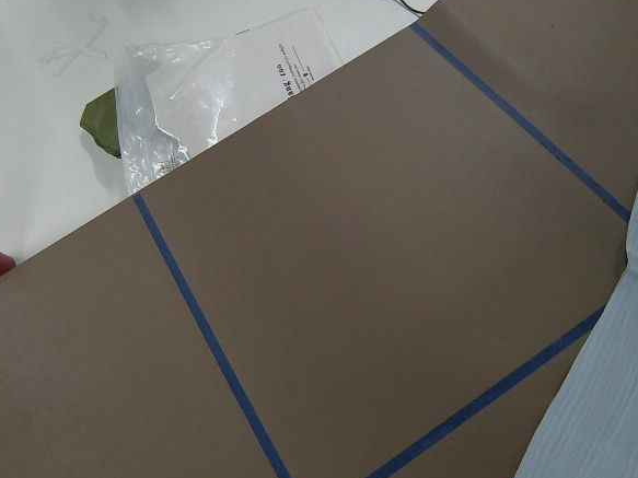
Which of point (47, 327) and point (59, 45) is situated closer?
point (47, 327)

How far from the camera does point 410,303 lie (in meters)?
0.489

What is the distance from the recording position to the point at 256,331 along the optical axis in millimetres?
504

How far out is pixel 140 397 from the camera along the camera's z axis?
496 mm

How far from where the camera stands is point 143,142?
734mm

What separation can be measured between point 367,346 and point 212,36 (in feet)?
1.994

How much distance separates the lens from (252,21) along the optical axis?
2.757ft

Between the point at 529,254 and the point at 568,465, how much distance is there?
186mm

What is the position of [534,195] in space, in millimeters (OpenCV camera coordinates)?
(218, -44, 513)

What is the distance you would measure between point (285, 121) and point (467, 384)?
0.356 metres

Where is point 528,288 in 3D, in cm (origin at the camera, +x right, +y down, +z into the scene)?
(19.6, 4.6, 47.5)

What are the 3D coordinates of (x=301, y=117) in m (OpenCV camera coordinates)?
(-0.021, -0.145, 0.606)

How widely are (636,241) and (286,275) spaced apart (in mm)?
337

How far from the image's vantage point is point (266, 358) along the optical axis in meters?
0.491

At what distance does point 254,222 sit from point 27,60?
61.9 cm

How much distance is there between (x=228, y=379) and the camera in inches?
19.25

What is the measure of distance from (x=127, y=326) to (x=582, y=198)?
0.479 m

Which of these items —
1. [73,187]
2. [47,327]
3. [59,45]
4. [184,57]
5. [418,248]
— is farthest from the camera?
[59,45]

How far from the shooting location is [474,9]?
24.84 inches

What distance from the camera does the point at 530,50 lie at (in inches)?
23.19

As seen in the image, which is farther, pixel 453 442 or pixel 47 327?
pixel 47 327

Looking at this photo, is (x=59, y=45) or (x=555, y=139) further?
(x=59, y=45)

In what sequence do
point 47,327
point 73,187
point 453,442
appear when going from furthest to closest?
point 73,187 > point 47,327 > point 453,442
